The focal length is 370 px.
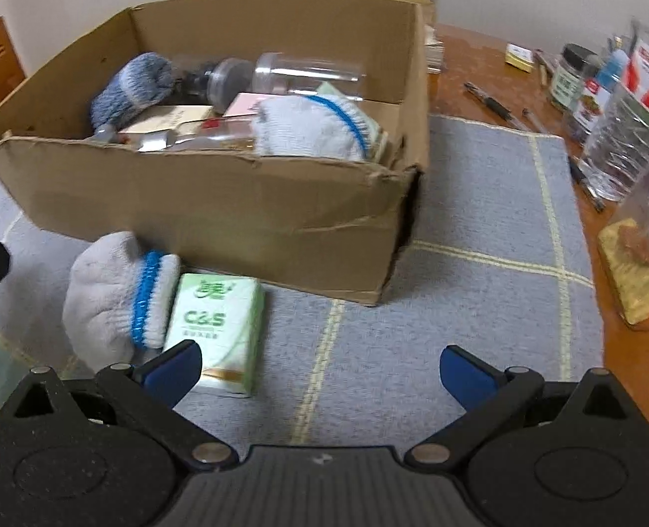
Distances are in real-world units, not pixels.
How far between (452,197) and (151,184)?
0.661 ft

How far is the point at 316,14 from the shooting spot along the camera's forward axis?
260 mm

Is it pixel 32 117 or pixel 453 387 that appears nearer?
pixel 453 387

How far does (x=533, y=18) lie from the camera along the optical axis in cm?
79.5

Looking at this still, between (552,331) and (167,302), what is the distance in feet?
0.746

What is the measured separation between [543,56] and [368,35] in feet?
1.182

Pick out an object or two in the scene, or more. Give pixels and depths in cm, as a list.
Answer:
- grey checked mat [475,237]: 23.7 cm
- blue cuff [146,299]: 17.8 cm

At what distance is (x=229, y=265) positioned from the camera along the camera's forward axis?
20.4 centimetres

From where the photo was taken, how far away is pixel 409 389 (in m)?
0.182

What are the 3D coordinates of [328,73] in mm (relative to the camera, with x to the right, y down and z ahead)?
(4, -157, 278)

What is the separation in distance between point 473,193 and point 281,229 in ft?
0.557

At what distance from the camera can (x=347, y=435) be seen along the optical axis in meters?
0.170

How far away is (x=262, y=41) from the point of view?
288mm

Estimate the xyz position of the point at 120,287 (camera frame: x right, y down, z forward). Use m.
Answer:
(-0.109, 0.013, 0.177)

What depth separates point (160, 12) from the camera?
27.2 centimetres

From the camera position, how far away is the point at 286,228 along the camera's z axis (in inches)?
6.13

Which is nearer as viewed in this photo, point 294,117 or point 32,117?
point 294,117

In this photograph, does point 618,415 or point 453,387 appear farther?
point 453,387
